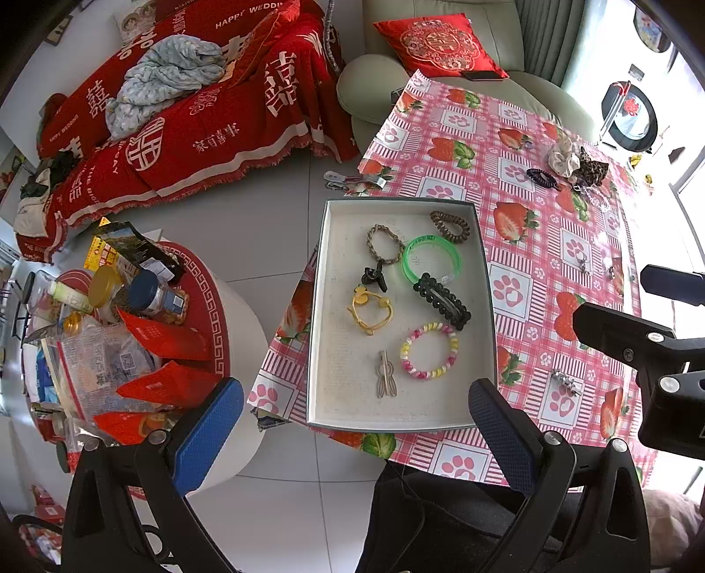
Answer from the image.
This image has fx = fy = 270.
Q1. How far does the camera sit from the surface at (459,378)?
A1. 11.5 in

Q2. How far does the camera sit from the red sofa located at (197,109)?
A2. 32.3 in

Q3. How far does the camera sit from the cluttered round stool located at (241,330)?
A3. 25.0 in

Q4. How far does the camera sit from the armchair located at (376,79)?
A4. 27.0 in

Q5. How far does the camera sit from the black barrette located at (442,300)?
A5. 12.3 in

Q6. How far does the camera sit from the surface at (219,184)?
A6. 48.4 in

